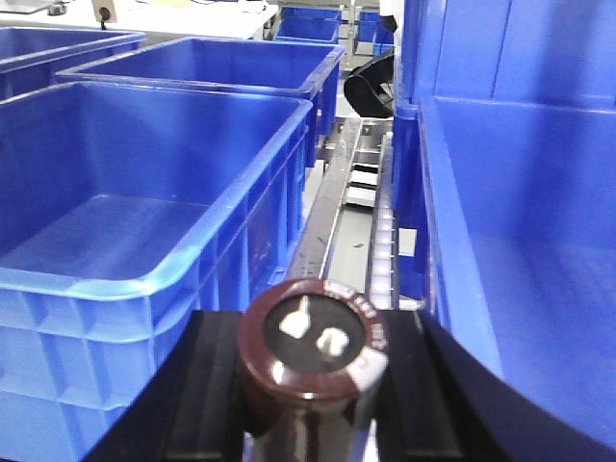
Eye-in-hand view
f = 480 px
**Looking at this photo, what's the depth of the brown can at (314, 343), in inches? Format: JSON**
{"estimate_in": 3.6}

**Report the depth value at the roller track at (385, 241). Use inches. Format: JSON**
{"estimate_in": 25.2}

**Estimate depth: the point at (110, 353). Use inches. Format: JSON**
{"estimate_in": 9.7}

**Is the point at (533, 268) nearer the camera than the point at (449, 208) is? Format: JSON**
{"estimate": false}

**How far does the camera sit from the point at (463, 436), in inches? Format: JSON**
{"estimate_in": 3.1}

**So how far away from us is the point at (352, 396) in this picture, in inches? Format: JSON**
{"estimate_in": 3.2}

